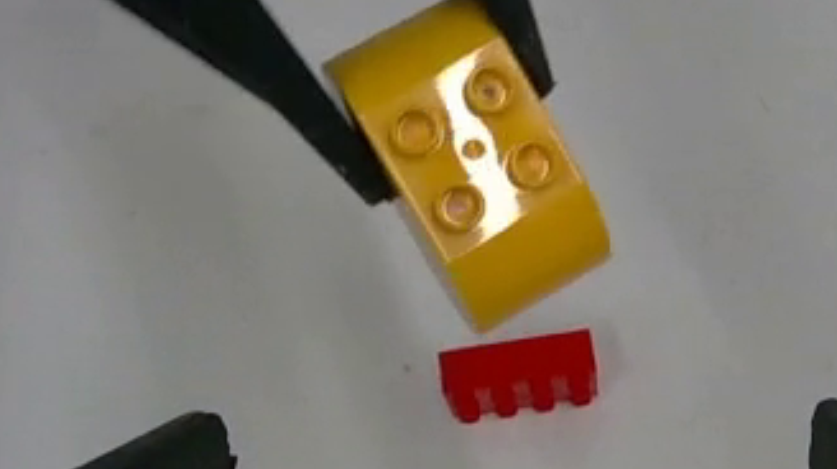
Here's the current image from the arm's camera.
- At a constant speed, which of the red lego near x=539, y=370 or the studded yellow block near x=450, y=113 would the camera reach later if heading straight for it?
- The red lego
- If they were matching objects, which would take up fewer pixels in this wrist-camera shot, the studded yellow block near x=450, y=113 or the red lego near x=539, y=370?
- The red lego
